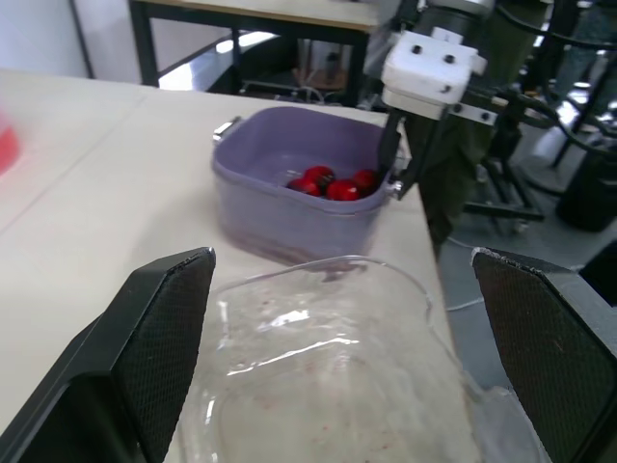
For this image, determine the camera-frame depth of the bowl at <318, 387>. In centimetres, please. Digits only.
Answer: 25.1
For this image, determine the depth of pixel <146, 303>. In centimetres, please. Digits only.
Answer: 6.6
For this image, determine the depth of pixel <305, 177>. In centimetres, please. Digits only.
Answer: 37.7
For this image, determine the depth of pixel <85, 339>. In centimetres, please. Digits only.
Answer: 6.0
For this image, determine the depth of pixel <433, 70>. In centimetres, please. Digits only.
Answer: 21.9
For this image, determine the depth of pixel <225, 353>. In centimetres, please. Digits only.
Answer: 26.0
